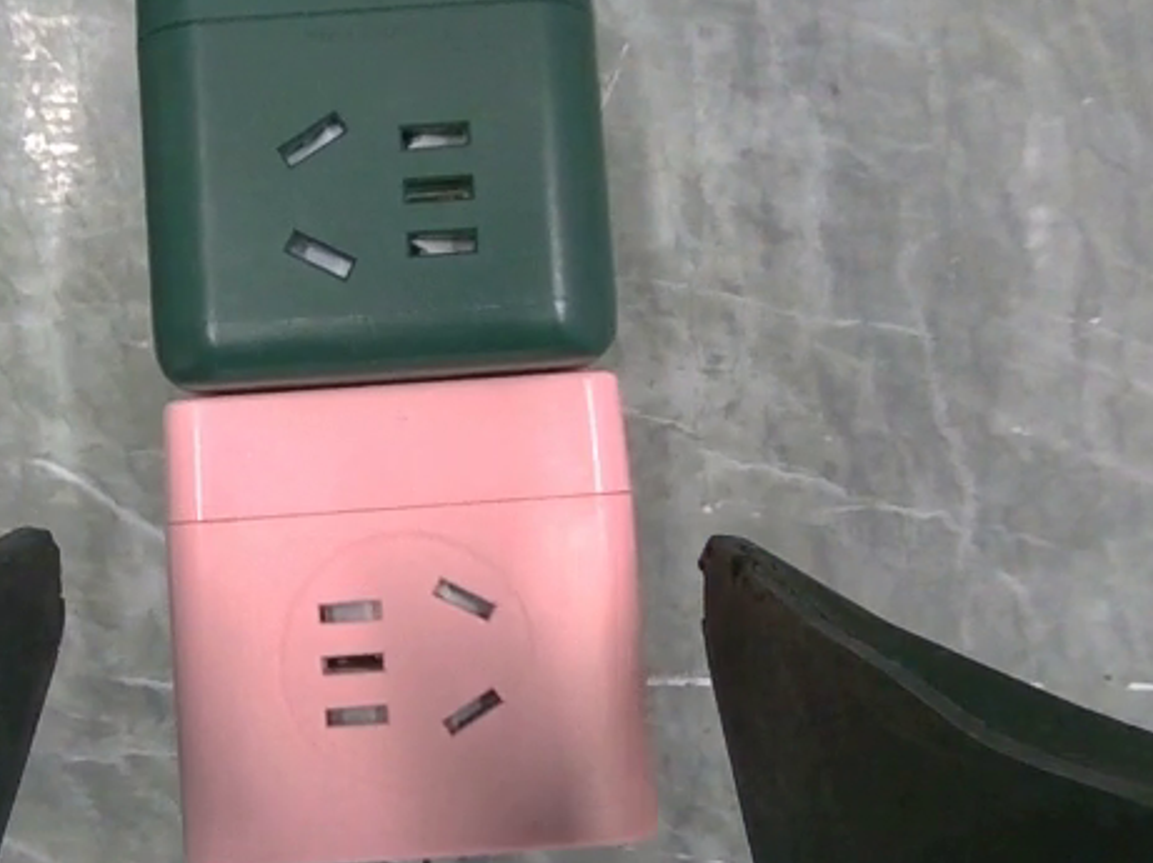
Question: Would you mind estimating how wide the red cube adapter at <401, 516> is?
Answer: 2.2 inches

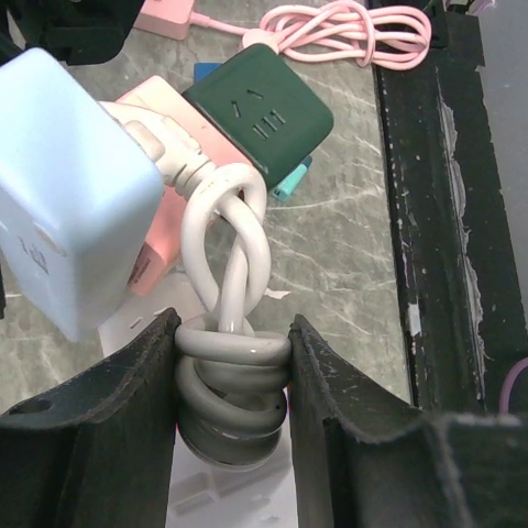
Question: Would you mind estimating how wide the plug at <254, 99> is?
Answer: 2.1 inches

